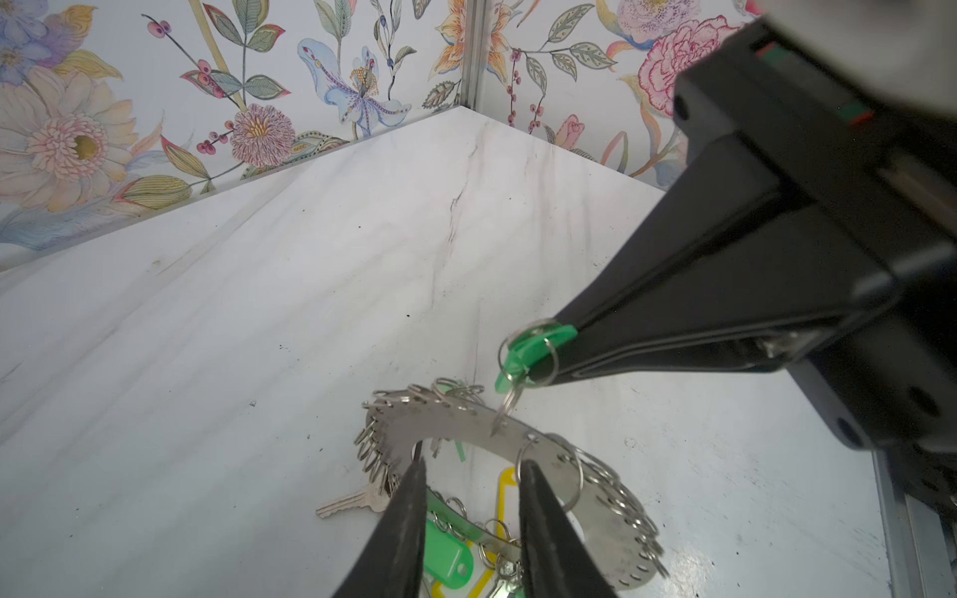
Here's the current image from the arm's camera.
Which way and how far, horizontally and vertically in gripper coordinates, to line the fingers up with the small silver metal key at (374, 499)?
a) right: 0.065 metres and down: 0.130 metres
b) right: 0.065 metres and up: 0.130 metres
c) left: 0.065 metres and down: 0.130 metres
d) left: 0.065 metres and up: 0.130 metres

c

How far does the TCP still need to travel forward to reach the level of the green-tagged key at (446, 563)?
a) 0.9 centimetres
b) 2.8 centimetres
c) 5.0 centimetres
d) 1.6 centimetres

c

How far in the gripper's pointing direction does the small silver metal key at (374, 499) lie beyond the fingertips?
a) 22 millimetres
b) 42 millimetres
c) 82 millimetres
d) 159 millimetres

c

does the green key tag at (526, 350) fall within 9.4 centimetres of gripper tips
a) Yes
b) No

a

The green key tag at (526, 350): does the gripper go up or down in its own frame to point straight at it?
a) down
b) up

b

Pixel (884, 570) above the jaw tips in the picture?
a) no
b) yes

a

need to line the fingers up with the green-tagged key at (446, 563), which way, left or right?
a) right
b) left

b

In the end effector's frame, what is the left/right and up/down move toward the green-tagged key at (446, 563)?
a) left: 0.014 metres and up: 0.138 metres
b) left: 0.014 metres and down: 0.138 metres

b

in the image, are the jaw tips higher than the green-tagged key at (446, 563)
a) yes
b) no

a

